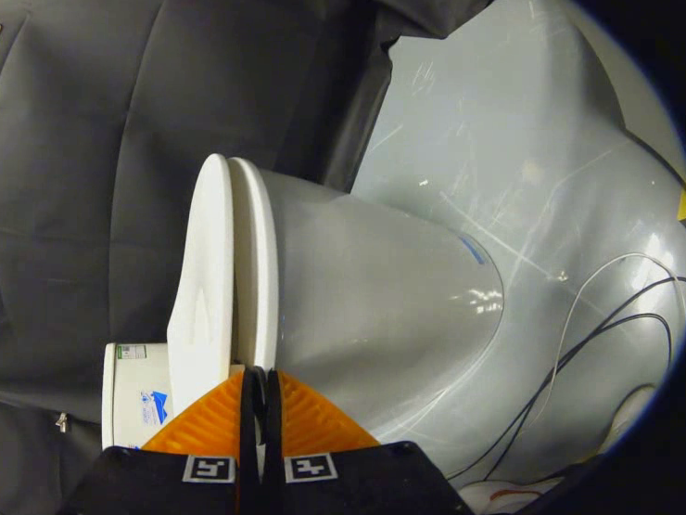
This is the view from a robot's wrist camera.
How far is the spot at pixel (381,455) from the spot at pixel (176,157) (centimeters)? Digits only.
67

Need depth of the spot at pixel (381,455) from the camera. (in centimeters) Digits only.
7

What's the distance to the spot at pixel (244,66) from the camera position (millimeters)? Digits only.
504

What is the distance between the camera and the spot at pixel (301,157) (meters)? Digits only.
0.69

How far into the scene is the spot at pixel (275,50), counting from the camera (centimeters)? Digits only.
51

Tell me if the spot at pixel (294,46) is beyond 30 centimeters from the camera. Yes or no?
yes

